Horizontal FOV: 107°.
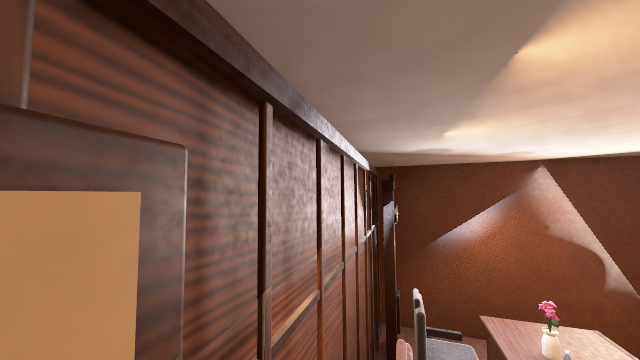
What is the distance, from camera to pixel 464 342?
393.7cm

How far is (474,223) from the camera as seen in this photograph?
4.142 meters

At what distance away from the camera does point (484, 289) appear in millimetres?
4040

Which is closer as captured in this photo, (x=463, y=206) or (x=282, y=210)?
(x=282, y=210)

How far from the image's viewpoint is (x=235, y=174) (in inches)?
33.05

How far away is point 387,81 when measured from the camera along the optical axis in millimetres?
1153

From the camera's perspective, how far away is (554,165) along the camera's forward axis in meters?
3.831

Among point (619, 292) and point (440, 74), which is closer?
point (440, 74)

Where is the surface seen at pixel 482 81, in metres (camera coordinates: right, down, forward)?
(0.793, -0.480, 1.160)

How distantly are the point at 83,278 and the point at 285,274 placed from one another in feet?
3.175

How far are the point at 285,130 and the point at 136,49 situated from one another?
726 millimetres

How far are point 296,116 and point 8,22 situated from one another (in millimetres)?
773

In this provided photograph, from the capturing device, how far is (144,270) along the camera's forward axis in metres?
0.360

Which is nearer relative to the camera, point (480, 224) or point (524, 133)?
point (524, 133)

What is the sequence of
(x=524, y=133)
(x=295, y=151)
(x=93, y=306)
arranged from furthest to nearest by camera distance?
(x=524, y=133) → (x=295, y=151) → (x=93, y=306)

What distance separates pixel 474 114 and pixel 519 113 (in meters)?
0.300

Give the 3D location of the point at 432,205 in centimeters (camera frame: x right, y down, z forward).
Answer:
(206.7, 46.9, 437.1)

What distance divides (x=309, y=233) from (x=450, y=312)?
4.093 meters

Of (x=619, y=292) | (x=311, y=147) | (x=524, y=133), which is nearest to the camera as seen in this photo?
(x=311, y=147)

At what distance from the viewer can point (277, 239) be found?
1109 mm

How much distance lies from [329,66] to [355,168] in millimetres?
1392

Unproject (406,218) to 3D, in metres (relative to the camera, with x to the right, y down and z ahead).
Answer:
(1.637, 0.729, 4.502)

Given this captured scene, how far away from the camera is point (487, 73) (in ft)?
3.555
